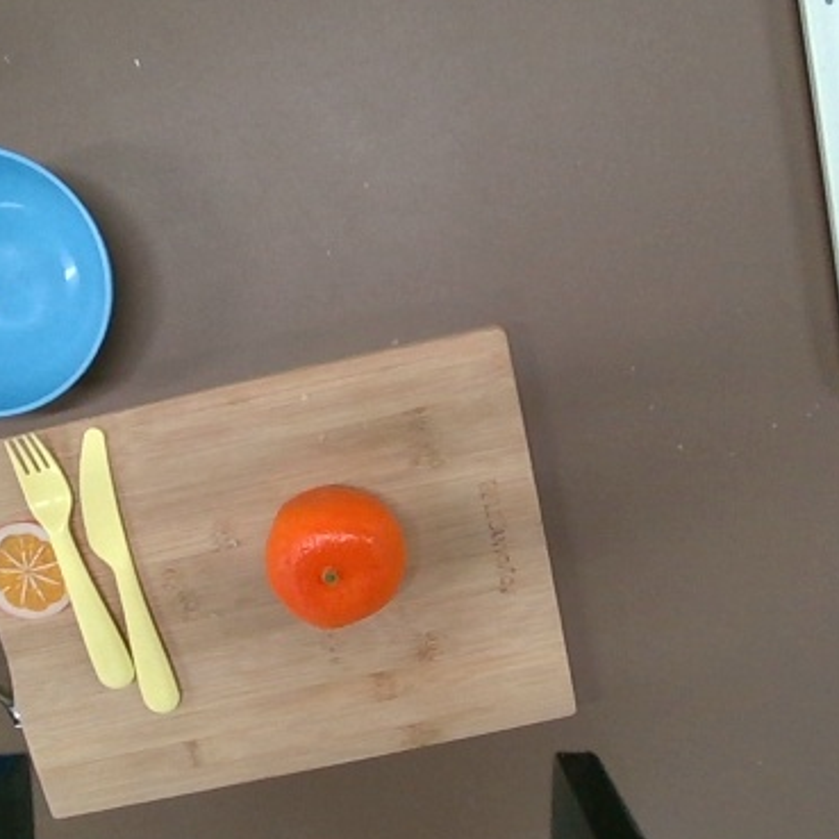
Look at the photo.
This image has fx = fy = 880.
For the TCP to reach the cutting board near (417, 424), what translation is needed in the TCP frame? Give it in centimeters.

right by 4.7 centimeters; up by 4.2 centimeters; forward by 33.3 centimeters

Is the orange near (335, 542) within a radius of 50 centimeters around the gripper fingertips? Yes or no?

yes

